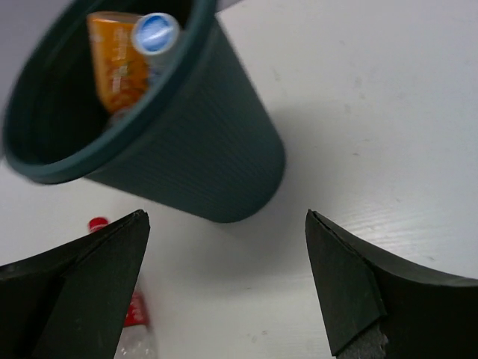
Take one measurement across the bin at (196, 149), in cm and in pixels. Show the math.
Physical span ≈ 25.7 cm
Opposite edges: (23, 69), (271, 123)
Span in the image = √((271 − 23)² + (123 − 69)²) = 254 px
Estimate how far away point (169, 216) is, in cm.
45.1
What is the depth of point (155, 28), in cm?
18.0
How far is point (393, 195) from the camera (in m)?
0.315
